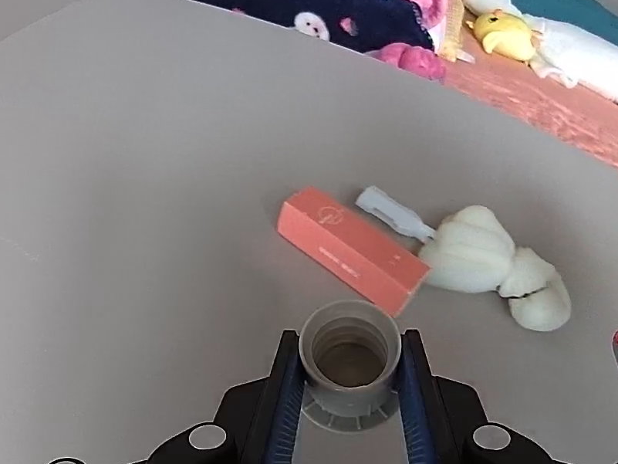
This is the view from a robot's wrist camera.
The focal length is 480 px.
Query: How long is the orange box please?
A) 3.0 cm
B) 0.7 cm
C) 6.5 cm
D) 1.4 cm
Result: C)
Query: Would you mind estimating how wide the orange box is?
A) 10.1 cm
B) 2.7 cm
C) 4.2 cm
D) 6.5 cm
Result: B)
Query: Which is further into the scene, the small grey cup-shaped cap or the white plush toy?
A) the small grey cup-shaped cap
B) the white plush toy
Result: B)
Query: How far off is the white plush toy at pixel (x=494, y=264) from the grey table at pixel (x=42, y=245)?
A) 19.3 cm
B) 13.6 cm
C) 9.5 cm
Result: A)
